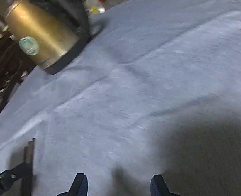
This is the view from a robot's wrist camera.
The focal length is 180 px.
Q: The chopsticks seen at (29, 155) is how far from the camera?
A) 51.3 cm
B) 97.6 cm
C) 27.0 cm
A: C
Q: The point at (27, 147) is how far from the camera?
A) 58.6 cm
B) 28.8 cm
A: B
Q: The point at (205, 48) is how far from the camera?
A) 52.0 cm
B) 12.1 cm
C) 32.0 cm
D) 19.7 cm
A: D
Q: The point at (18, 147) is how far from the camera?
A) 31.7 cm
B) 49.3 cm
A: A
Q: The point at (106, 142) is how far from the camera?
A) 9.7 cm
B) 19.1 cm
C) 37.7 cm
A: B
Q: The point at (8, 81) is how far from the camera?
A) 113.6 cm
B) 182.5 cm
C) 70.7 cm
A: C
